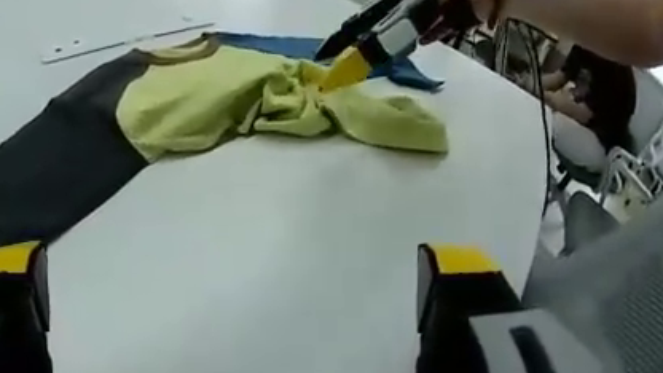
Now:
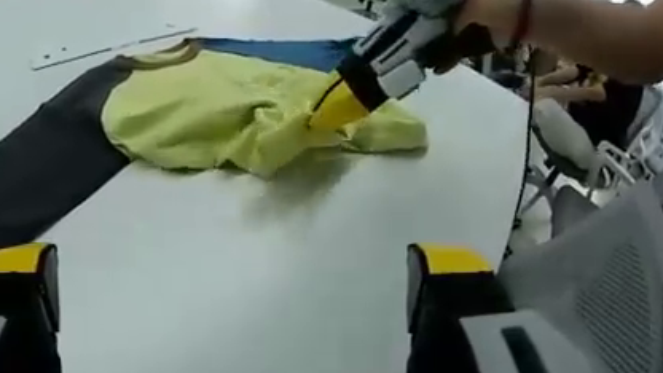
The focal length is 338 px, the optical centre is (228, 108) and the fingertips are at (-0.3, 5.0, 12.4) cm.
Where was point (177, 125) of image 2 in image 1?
[193, 118]
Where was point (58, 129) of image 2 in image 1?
[69, 126]
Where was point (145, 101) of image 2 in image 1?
[161, 95]
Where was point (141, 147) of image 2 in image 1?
[156, 141]
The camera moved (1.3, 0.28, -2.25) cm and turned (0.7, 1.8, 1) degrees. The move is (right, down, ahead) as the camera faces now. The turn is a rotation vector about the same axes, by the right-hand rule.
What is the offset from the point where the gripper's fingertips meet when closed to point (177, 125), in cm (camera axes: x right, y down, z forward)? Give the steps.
In image 1: (193, 118)
Lens distortion: small
Without the rotation = (193, 118) rotated by (-0.7, -1.8, -1) degrees = (182, 123)
Disparity in x = 182 - 177 = 5 px, too small to triangulate
Depth ≈ 33.3 cm
Right of the camera = (x - centre x) * depth / focal length = (177 - 228) * 33.3 / 338 = -5.0 cm
Down from the camera = (y - centre y) * depth / focal length = (125 - 108) * 33.3 / 338 = 1.7 cm
Offset = (right, down, depth) - fingertips = (-5.0, 1.7, 33.3) - (-0.3, 5.0, 12.4) = (-4.7, -3.3, 20.9) cm
Between the fingers? no
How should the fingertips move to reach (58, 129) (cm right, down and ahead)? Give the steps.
In image 1: (69, 126)
Lens distortion: too large to triangulate
Depth ≈ 32.2 cm
Right of the camera ≈ -17.9 cm
Down from the camera ≈ 2.3 cm
Offset = (right, down, depth) - fingertips = (-17.9, 2.3, 32.2) - (-0.3, 5.0, 12.4) = (-17.6, -2.7, 19.8) cm
Between the fingers? no
